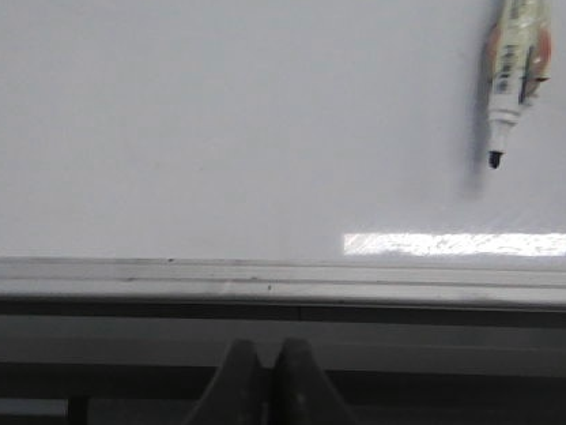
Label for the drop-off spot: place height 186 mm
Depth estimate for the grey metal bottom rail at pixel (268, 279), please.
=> 32.2 centimeters
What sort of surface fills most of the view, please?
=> A plain, pale, smooth surface.
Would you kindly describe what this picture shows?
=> A marker-like object with a dark tip hangs point-down at the upper right in front of a plain pale surface, with horizontal grey and dark bands below and a blurry dark shape at the bottom edge.
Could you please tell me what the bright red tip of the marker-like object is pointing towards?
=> Its tip is black, not red.
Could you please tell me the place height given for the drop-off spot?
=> The place height given is 186 mm.
